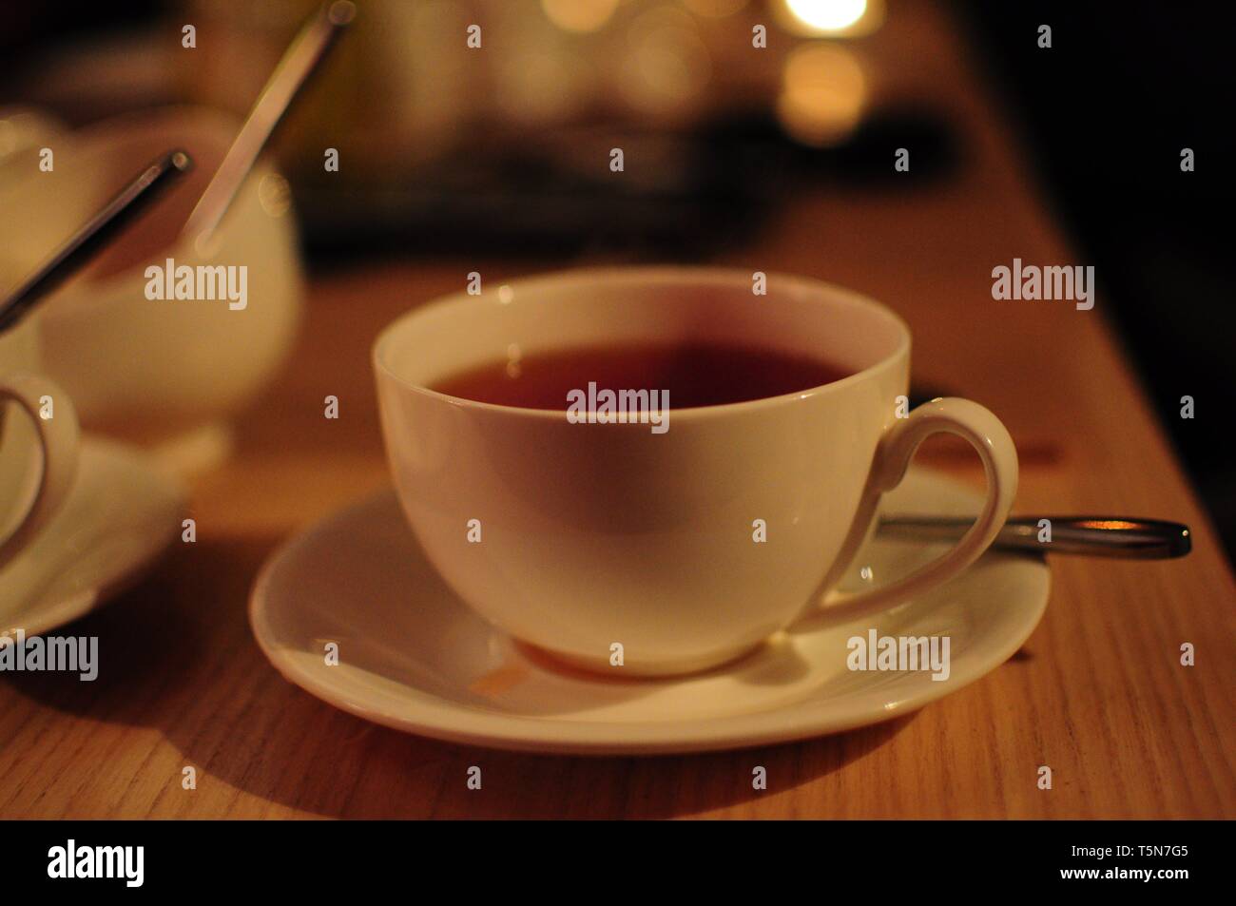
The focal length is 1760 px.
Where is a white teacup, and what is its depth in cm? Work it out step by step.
Pixel: (675, 486)
Opposite edges: (388, 456), (1016, 476)
Size in pixels = sqrt((1016 - 388)^2 + (476 - 456)^2) = 628 px
True size: about 10.9 cm
Distance = focal length * true size / size in pixels = 1760 * 10.9 / 628 = 30.5 cm
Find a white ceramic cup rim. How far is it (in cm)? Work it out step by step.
Pixel: (643, 279)
Opposite edges: (379, 334), (902, 322)
Size in pixels = sqrt((902 - 379)^2 + (334 - 322)^2) = 523 px
True size: about 10.3 cm
Distance = focal length * true size / size in pixels = 1760 * 10.3 / 523 = 34.7 cm
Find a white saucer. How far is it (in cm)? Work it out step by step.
Pixel: (596, 711)
Opposite edges: (262, 643), (1016, 649)
Size in pixels = sqrt((1016 - 262)^2 + (649 - 643)^2) = 754 px
True size: about 13.6 cm
Distance = focal length * true size / size in pixels = 1760 * 13.6 / 754 = 31.7 cm
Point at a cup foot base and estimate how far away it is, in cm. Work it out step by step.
Pixel: (631, 665)
Opposite edges: (526, 655), (761, 647)
Size in pixels = sqrt((761 - 526)^2 + (655 - 647)^2) = 235 px
True size: about 4.3 cm
Distance = focal length * true size / size in pixels = 1760 * 4.3 / 235 = 32.2 cm
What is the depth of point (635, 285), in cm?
36.7
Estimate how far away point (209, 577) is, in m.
0.371
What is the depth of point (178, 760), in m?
0.306
